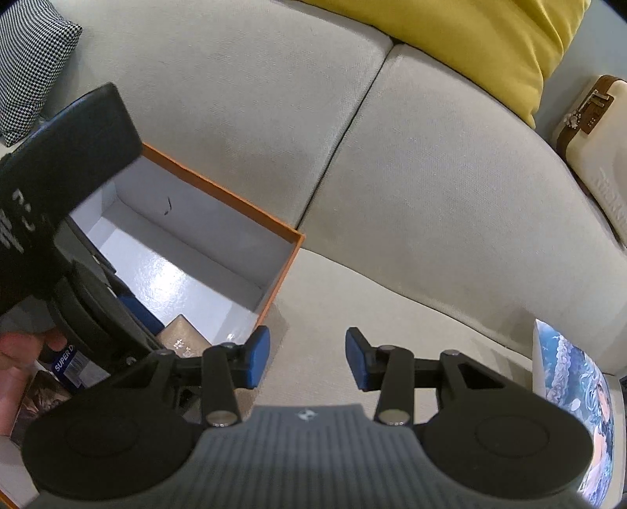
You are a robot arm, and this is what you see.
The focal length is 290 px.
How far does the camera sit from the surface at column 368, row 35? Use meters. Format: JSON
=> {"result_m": 0.268}
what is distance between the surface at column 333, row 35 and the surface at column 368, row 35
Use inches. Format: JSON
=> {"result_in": 1.8}
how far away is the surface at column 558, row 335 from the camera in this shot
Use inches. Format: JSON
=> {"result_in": 11.8}
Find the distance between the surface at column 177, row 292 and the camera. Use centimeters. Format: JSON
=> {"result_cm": 27.3}
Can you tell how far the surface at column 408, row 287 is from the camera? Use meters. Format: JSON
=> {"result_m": 0.389}
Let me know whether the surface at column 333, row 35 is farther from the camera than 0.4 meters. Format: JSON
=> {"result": false}
